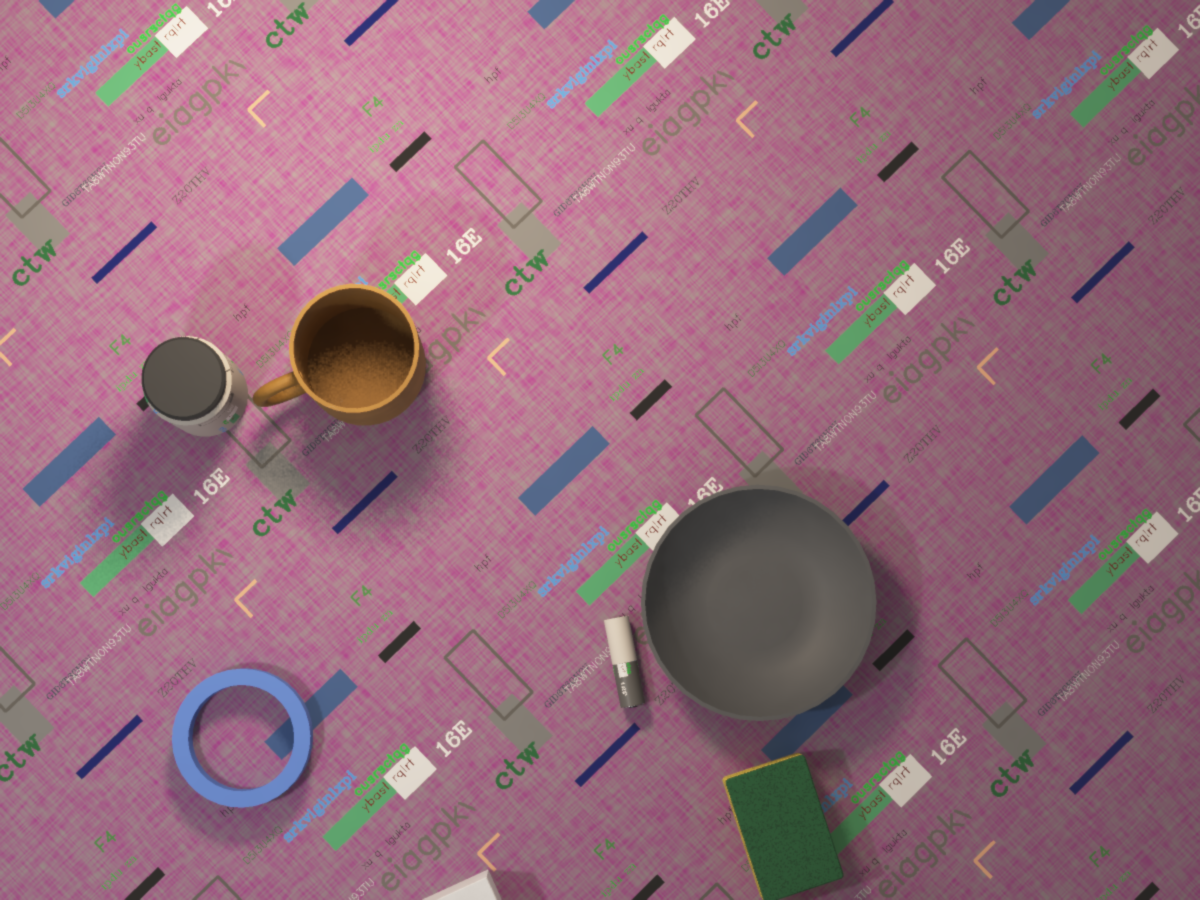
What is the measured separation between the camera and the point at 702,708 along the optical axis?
1894mm

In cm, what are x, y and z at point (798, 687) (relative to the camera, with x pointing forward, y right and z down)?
(187.7, 14.4, 17.2)

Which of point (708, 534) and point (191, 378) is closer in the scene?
point (191, 378)

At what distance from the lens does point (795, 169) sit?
6.310ft

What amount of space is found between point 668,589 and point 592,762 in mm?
138

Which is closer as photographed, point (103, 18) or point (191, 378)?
point (191, 378)

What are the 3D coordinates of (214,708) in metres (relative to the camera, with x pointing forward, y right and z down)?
(1.885, -0.280, 0.188)

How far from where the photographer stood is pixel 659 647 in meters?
1.864

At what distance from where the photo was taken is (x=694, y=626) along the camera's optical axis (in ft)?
6.209

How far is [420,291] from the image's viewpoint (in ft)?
6.267

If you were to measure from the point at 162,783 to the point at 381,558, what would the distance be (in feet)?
0.745

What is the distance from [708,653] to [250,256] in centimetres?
44.5

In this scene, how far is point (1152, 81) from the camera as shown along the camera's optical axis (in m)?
1.935

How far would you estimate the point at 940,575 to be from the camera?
190.5 cm

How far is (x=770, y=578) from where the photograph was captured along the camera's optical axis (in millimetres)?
1898

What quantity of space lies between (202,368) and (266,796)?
0.317 m

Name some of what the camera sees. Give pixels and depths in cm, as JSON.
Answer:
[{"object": "sponge", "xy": [783, 827], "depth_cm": 185.4}, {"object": "mug", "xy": [352, 357], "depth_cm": 190.1}]
